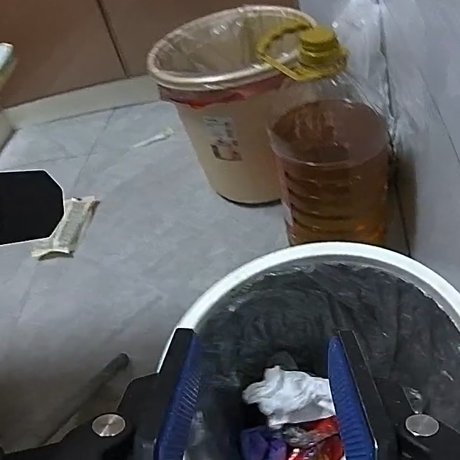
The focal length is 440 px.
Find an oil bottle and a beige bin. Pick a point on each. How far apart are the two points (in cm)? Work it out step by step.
Oil bottle: at (330, 142), depth ~ 52.3 cm
Beige bin: at (231, 81), depth ~ 55.5 cm
Difference across the image ~ 15.3 cm
Depth difference = 55.5 - 52.3 = 3.2 cm
Straight-line distance = sqrt(difference across the image**2 + depth difference**2) = sqrt(15.3**2 + 3.2**2) = 15.6 cm
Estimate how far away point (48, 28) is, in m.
0.915
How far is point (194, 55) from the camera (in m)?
0.720
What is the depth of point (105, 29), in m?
0.926
